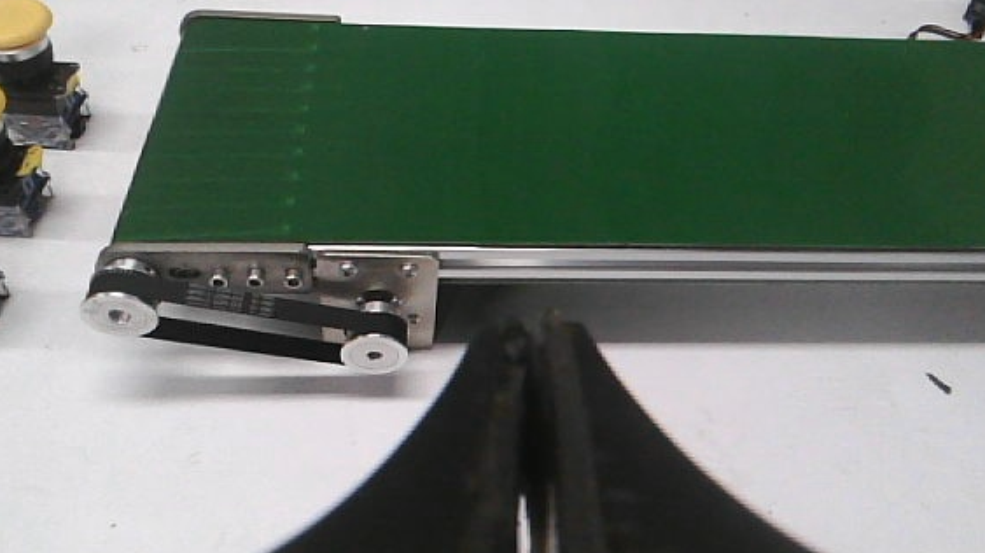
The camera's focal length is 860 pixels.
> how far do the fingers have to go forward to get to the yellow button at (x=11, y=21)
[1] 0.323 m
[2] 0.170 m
[1]
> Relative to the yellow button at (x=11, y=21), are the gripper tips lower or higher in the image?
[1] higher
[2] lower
[2]
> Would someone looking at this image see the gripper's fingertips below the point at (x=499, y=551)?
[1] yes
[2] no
[2]
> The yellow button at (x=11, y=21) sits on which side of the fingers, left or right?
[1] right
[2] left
[2]
